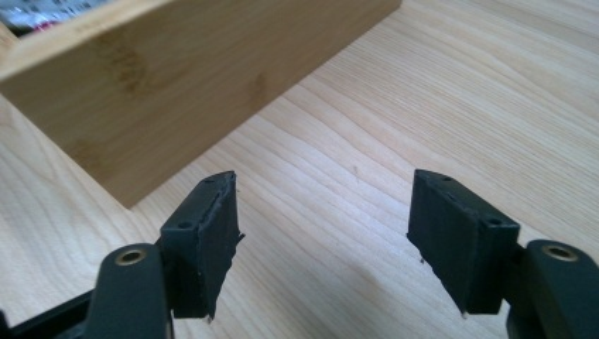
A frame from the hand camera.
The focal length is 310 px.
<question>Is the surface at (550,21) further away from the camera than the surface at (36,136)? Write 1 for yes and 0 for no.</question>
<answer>1</answer>
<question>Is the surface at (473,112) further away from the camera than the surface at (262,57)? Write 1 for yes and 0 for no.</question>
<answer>1</answer>
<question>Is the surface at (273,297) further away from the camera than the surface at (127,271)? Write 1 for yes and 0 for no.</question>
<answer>1</answer>
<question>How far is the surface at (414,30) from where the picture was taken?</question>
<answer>8.4 inches</answer>
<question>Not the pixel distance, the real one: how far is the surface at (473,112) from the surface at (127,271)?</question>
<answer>7.2 inches</answer>
